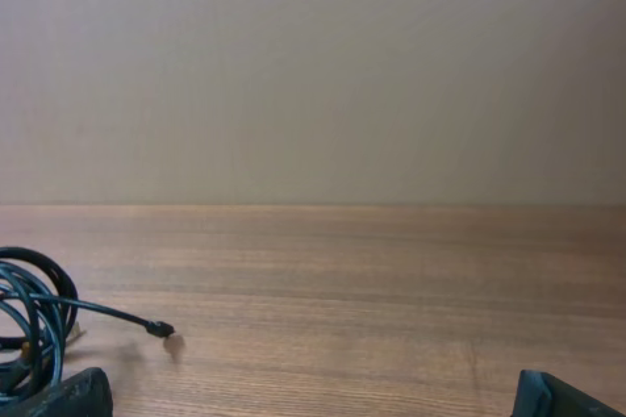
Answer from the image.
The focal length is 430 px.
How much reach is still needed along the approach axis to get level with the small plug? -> 0.24 m
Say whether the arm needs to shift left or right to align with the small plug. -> left
